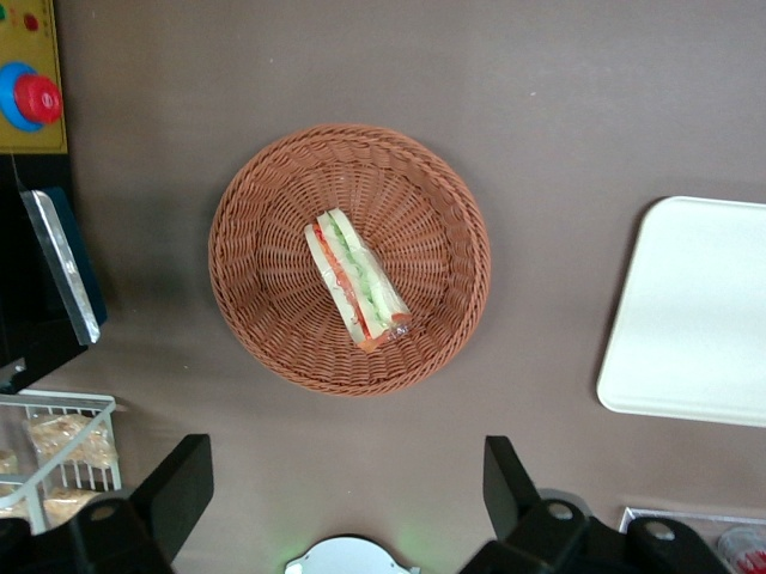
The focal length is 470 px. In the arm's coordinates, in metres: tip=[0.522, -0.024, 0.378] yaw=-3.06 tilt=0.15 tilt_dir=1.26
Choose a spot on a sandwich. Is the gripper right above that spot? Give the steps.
Sandwich: pixel (357, 293)
Where the gripper would land: (392, 241)
Error right in the picture ≈ -0.031 m
Error up in the picture ≈ -0.034 m
Picture right, in the arm's axes = (cos(yaw), sin(yaw)) = (cos(-3.06), sin(-3.06)) = (-0.997, -0.082)
Picture up, in the arm's axes = (-sin(yaw), cos(yaw)) = (0.082, -0.997)
Move = error right * picture right + error up * picture up = -0.031 * (-0.997, -0.082) + (-0.034) * (0.082, -0.997) = (0.028, 0.036) m
Goal = tip + move = (0.522, -0.024) + (0.028, 0.036) = (0.550, 0.012) m
Length of the move = sqrt(0.028^2 + 0.036^2) = 0.046 m
Lined up (within 0.02 m)? 0.046 >= 0.02, so no
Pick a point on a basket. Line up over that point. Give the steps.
Basket: pixel (265, 215)
Where the gripper would land: (392, 241)
Error right in the picture ≈ -0.140 m
Error up in the picture ≈ 0.028 m
Picture right, in the arm's axes = (cos(yaw), sin(yaw)) = (cos(-3.06), sin(-3.06)) = (-0.997, -0.082)
Picture up, in the arm's axes = (-sin(yaw), cos(yaw)) = (0.082, -0.997)
Move = error right * picture right + error up * picture up = -0.140 * (-0.997, -0.082) + 0.028 * (0.082, -0.997) = (0.142, -0.016) m
Goal = tip + move = (0.522, -0.024) + (0.142, -0.016) = (0.664, -0.040) m
Length of the move = sqrt(0.142^2 + (-0.016)^2) = 0.143 m
Lined up to begin with (within 0.02 m)? 0.143 >= 0.02, so no
